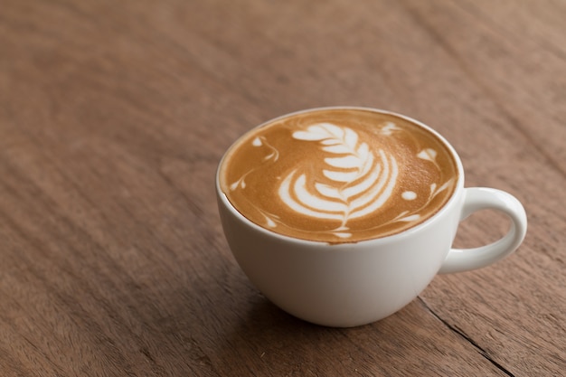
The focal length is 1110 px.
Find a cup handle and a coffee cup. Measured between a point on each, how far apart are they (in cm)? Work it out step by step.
Cup handle: at (496, 247), depth ≈ 45.5 cm
Coffee cup: at (352, 212), depth ≈ 43.9 cm
Gap in the image plane ≈ 6.2 cm
Depth gap = 45.5 - 43.9 = 1.6 cm
Total distance = √(gap in the image plane² + depth gap²) = √(6.2² + 1.6²) = 6.4 cm
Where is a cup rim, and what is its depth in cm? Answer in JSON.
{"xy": [345, 243], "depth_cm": 41.8}
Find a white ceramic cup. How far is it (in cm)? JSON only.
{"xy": [365, 261], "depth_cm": 42.2}
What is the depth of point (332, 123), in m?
0.498
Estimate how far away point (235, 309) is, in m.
0.479
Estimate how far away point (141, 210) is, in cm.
55.0
